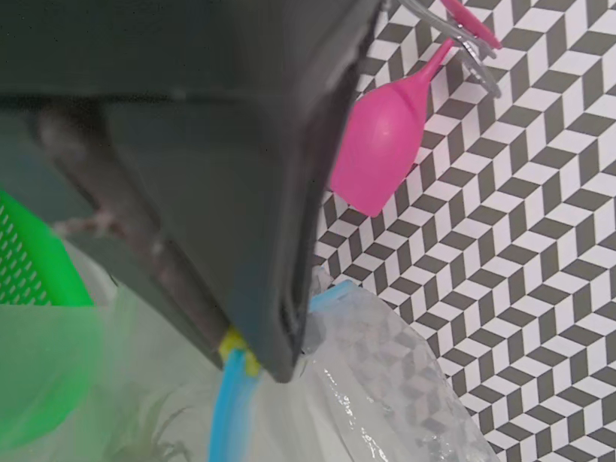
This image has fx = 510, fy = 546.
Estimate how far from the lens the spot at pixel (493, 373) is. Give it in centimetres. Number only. 53.9
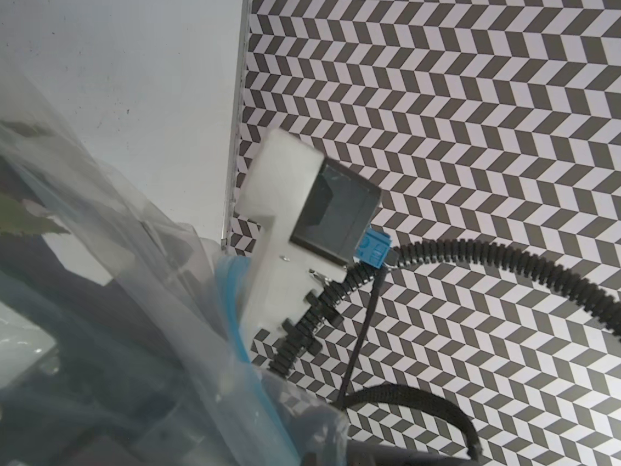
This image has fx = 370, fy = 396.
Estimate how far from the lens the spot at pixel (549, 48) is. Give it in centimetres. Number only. 43.2
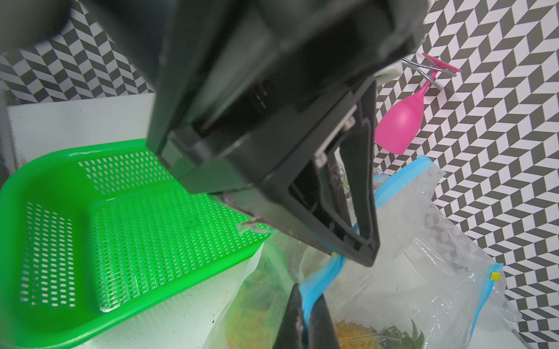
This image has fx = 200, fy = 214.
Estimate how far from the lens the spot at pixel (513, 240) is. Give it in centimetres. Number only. 41.9
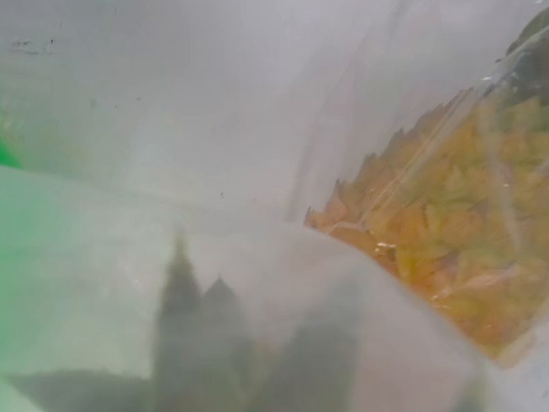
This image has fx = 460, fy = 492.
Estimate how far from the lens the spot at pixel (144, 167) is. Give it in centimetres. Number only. 26.6
